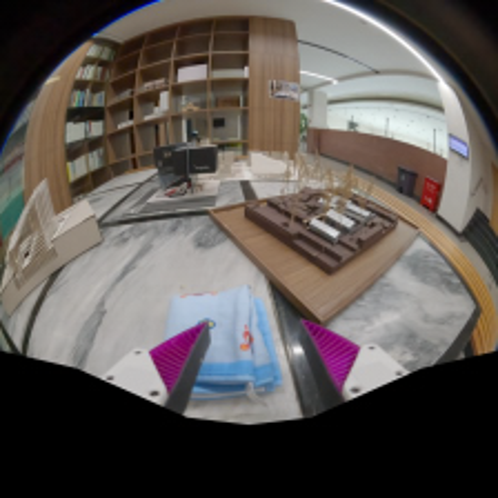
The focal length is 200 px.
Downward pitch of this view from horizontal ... 34°
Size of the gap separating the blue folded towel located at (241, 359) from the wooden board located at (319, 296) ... 0.042 m
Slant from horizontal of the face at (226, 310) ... 6°
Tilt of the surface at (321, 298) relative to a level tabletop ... 0°
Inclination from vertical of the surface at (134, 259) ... 90°
